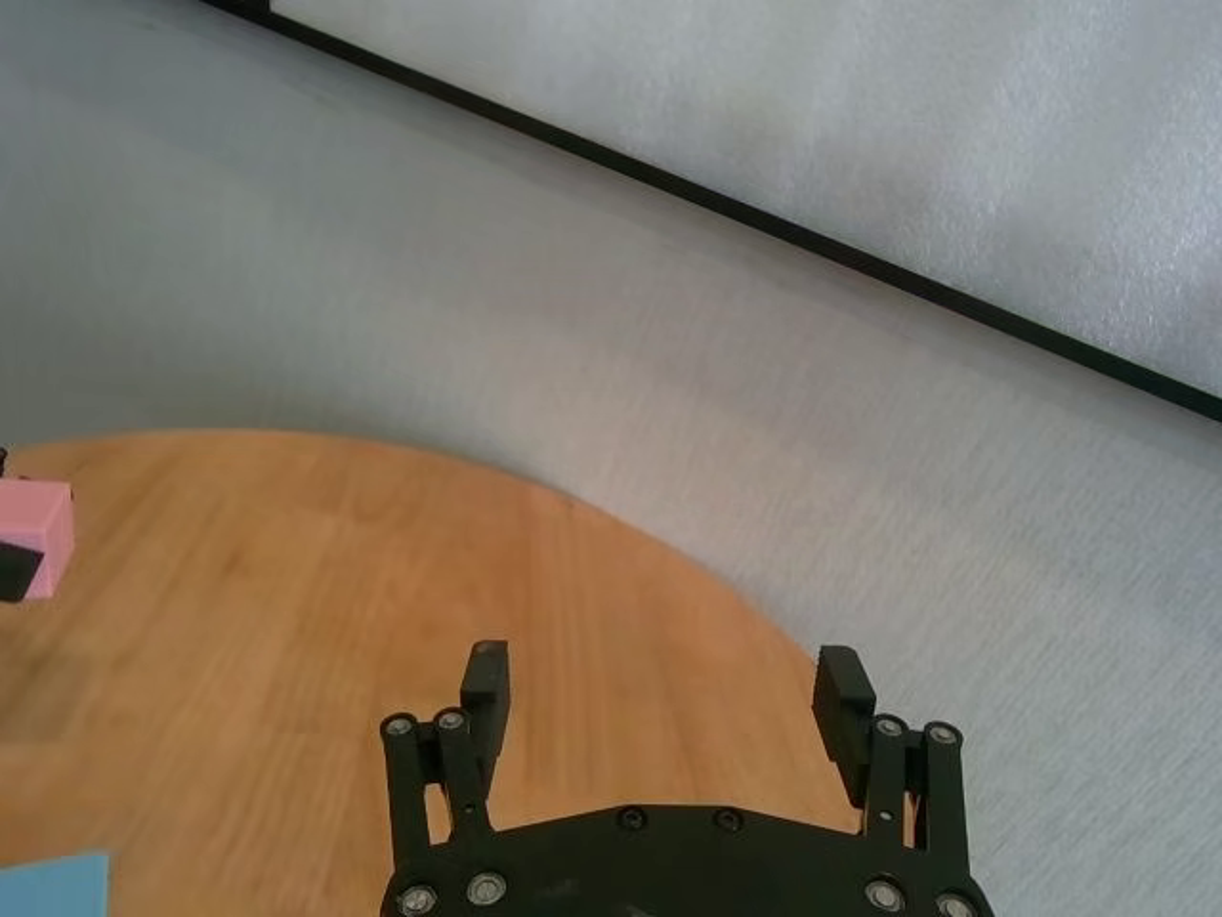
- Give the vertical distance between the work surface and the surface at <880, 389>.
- It's 17.4 centimetres up.
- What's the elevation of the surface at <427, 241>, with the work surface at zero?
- It's 13.7 centimetres up.
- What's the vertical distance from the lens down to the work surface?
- The camera is at 28.1 centimetres.
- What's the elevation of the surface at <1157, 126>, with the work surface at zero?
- Its height is 35.5 centimetres.
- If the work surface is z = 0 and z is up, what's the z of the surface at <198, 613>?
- It's 0.0 centimetres up.
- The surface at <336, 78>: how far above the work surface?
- Its height is 22.3 centimetres.
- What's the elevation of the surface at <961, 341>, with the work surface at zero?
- Its height is 22.1 centimetres.
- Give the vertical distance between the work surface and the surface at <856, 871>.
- Its height is 20.2 centimetres.
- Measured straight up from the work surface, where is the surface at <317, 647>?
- It's 0.0 centimetres up.
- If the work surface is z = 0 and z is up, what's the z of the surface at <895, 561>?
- Its height is 7.1 centimetres.
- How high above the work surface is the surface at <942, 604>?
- Its height is 5.8 centimetres.
